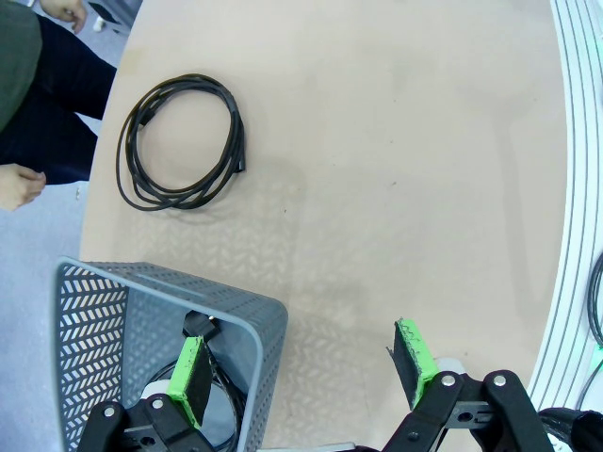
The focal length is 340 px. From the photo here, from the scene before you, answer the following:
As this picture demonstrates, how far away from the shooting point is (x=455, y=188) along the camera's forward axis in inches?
12.88

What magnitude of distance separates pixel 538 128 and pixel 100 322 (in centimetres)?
55.0

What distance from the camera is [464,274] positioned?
324 millimetres

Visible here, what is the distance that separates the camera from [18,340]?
1.467 metres

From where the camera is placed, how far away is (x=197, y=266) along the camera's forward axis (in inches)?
14.72

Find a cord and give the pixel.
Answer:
(203, 330)

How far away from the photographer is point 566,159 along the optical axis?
0.303 metres

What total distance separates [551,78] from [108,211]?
587 mm

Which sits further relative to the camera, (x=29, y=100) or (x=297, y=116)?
(x=29, y=100)

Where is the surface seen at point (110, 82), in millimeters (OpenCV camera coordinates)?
(-495, -383, 730)

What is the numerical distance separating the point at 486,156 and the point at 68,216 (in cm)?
171.4

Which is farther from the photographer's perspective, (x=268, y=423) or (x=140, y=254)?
(x=140, y=254)

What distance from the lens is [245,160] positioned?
1.194 ft

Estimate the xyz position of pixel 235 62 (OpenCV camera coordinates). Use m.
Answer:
(-0.079, -0.201, 0.370)

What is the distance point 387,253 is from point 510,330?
167 mm

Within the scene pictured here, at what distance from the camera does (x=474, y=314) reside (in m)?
0.321

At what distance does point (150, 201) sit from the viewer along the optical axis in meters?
0.376

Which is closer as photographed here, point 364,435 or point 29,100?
point 364,435
